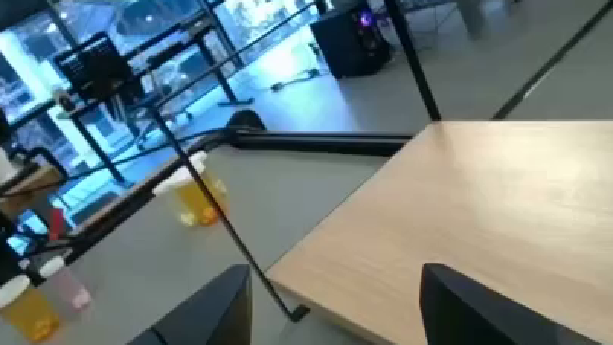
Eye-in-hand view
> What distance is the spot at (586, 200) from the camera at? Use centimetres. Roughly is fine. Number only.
23
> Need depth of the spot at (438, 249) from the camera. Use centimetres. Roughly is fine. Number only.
24
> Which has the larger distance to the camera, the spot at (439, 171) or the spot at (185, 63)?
spot at (185, 63)
